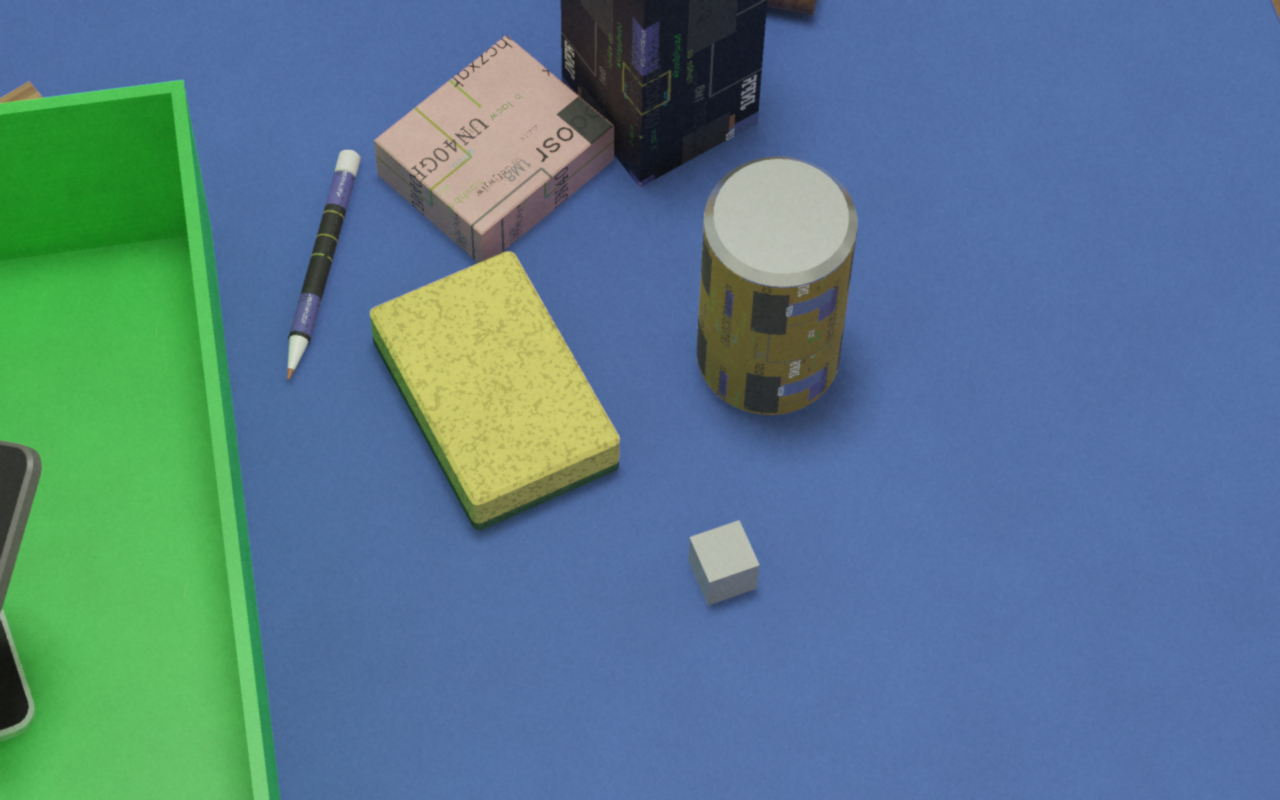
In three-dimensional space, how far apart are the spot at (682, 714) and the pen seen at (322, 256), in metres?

0.28

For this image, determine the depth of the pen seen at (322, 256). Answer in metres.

1.52

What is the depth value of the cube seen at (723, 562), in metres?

1.43

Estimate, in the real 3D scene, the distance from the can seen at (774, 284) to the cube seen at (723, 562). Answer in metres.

0.13

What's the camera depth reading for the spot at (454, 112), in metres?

1.53

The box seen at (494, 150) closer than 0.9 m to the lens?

No.

